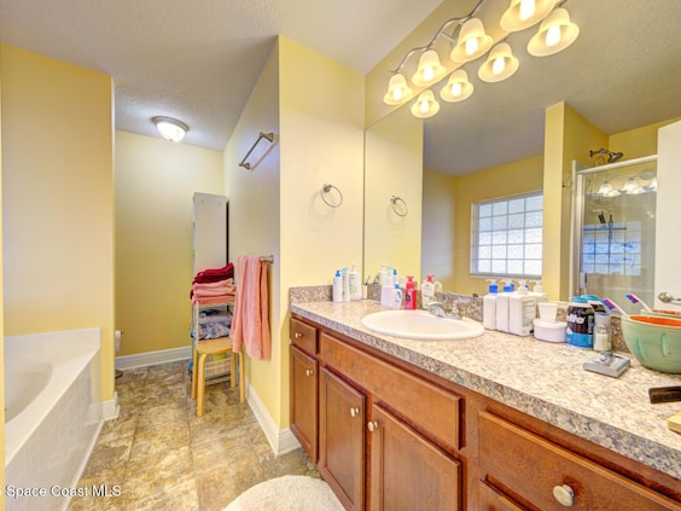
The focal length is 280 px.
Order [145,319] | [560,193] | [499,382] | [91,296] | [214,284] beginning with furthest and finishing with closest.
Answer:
[145,319] > [214,284] > [91,296] > [560,193] > [499,382]

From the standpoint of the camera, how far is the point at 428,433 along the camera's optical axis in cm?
80

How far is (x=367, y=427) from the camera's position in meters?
1.04

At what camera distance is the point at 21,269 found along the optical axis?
181 cm

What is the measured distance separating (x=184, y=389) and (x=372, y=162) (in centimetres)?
244

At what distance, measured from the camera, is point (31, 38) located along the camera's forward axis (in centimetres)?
171

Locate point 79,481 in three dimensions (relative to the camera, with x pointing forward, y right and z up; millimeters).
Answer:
(1430, -1342, -1161)

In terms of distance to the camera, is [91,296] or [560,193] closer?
[560,193]

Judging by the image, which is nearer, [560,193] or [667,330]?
[667,330]

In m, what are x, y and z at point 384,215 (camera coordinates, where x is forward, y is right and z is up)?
(1.82, 0.29, 0.26)

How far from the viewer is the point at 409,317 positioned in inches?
53.3

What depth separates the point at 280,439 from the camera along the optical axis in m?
1.64

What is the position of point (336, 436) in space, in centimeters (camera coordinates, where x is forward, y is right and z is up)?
(122, -2, -80)

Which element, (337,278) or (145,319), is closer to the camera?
(337,278)

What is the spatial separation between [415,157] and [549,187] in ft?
2.50

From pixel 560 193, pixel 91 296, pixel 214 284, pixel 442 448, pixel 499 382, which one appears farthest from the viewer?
pixel 214 284

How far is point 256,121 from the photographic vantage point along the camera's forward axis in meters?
2.07

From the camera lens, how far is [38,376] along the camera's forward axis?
5.52ft

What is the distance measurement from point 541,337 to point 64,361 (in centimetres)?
255

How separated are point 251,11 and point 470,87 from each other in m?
1.21

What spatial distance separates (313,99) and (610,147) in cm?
149

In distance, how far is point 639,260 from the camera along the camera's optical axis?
0.86 m

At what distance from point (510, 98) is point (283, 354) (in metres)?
1.75
